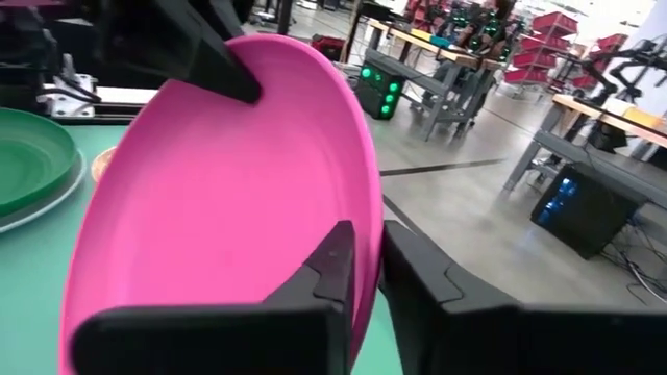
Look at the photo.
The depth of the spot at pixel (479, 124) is 4.57 metres.
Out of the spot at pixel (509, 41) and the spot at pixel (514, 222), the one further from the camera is the spot at pixel (509, 41).
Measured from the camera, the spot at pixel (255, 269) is 0.15 metres away.
